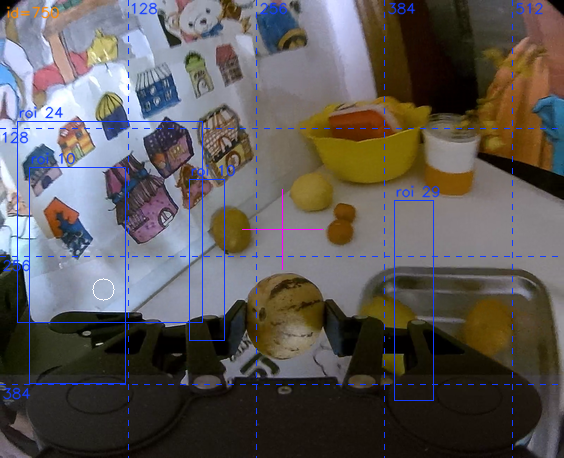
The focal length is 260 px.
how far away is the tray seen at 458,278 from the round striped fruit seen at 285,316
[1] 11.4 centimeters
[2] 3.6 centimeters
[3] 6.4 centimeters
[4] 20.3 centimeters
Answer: 4
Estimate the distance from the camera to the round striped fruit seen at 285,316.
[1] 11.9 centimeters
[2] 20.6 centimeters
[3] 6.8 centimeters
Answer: 1
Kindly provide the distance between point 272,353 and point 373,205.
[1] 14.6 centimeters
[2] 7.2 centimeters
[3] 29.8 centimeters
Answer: 3
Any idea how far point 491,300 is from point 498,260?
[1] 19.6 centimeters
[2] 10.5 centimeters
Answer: 2
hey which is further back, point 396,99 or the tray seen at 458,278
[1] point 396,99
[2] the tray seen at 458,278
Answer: 1
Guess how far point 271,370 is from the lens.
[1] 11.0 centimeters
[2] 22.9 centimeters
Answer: 2
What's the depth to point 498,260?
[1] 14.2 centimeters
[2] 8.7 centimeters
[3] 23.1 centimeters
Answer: 3
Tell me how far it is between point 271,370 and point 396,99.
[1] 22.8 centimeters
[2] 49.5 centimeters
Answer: 2
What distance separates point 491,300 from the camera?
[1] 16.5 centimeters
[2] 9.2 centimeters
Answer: 1
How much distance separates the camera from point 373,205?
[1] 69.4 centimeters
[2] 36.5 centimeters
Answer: 2
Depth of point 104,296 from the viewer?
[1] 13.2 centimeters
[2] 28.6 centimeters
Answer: 2
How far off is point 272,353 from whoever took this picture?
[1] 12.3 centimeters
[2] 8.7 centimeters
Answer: 1
